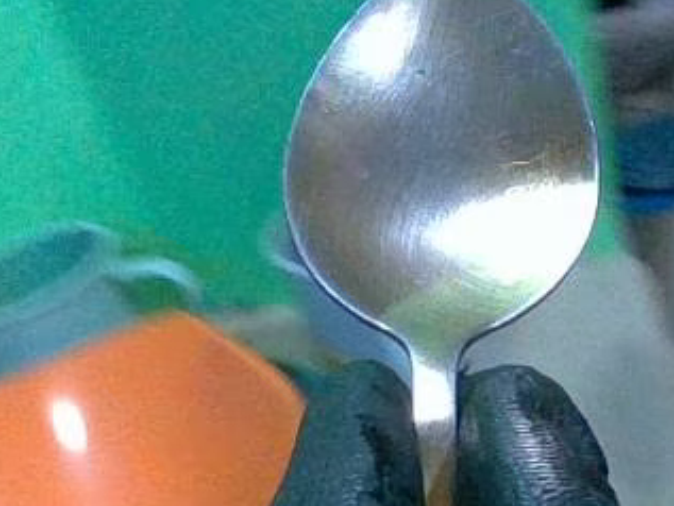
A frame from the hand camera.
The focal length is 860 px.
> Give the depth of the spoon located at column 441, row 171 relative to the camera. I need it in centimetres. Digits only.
12.0
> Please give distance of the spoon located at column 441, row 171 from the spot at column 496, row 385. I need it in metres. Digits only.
0.036
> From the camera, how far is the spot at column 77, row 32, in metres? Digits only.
0.398
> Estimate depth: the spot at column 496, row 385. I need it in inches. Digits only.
3.7
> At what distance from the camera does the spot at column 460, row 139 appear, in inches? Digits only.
4.7
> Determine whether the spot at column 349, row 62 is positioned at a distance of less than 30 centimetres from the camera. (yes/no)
yes
